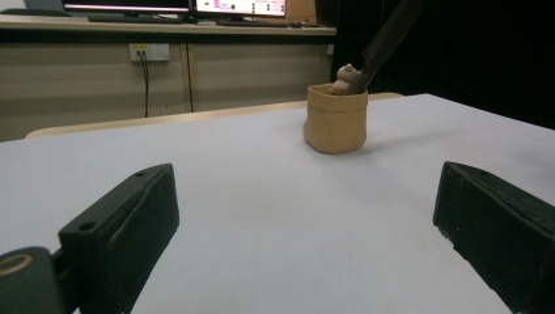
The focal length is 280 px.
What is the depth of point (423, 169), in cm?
34.1
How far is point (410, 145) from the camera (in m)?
0.400
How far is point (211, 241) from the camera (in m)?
0.219
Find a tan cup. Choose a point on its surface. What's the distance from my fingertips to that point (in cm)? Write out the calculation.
Where the fingertips would meet: at (303, 173), depth ≈ 11.2 cm
Tan cup: at (334, 128), depth ≈ 34.7 cm
Ahead = object depth - fingertip depth = 34.7 - 11.2 = 23.5 cm
Right of the fingertips ≈ 6.0 cm
Down from the fingertips ≈ -4.1 cm
Total distance = sqrt(ahead^2 + right^2 + down^2) = sqrt(23.5^2 + 6.0^2 + (-4.1)^2) = 24.6 cm
